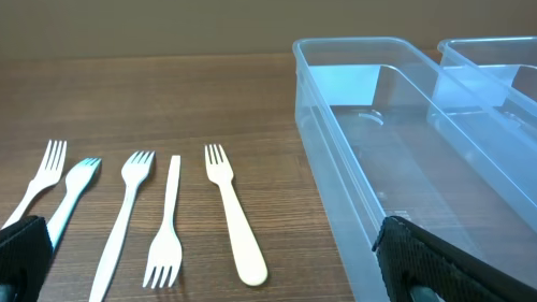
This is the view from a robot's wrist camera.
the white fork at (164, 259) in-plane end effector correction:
Left by 1.6in, down by 6.1in
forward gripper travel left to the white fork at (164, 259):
4.9in
